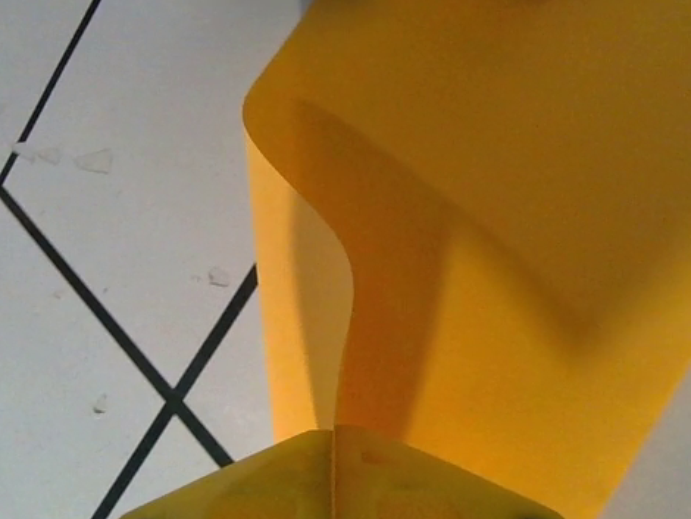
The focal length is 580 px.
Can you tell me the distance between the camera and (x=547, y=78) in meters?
0.101

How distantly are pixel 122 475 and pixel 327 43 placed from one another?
0.368 ft

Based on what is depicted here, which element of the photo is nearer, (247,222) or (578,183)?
(578,183)

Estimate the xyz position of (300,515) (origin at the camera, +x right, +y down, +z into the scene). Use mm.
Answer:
(-5, 29, 66)

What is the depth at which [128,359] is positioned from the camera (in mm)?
144

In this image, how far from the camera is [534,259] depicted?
98 millimetres

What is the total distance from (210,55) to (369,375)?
0.293 feet

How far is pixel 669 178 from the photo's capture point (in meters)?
0.090

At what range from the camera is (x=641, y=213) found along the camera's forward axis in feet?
0.300

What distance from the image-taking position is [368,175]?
0.115 m

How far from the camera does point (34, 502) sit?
0.501 ft

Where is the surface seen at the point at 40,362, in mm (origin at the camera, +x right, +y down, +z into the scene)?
(-85, 29, 158)

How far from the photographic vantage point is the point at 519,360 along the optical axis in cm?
9.9

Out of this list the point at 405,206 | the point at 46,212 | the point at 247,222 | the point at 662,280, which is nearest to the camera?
the point at 662,280

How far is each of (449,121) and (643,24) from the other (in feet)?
0.113

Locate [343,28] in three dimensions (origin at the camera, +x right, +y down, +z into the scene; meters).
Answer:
(-0.001, -0.049, 0.122)

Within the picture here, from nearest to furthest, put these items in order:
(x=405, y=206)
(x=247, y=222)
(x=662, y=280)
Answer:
1. (x=662, y=280)
2. (x=405, y=206)
3. (x=247, y=222)

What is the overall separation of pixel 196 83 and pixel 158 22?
0.99 inches

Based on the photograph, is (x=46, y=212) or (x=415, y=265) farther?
(x=46, y=212)

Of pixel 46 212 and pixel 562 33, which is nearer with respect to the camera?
pixel 562 33

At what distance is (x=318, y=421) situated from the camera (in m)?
0.115

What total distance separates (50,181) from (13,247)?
0.079 ft

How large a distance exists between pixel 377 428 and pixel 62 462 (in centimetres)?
9.3
